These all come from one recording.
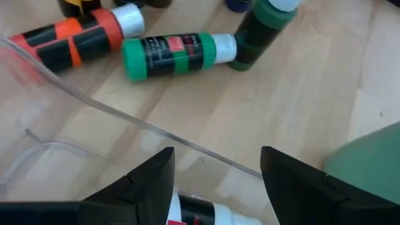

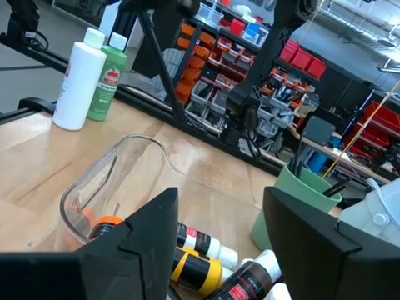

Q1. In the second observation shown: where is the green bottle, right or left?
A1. Left.

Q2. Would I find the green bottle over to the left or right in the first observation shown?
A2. Right.

